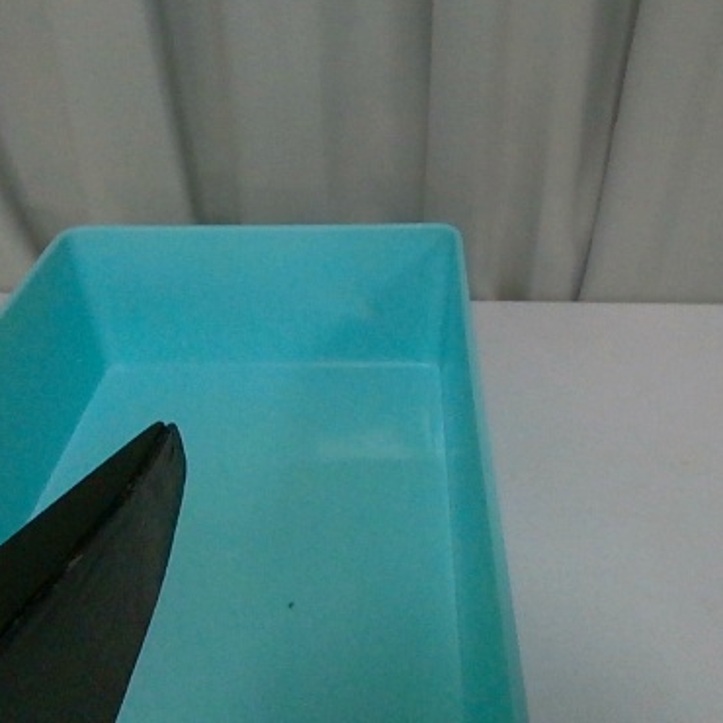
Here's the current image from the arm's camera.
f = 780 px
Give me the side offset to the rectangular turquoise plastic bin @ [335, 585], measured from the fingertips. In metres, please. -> Left: 0.048 m
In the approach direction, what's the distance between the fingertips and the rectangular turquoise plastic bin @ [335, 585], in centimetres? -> Approximately 17.3 cm
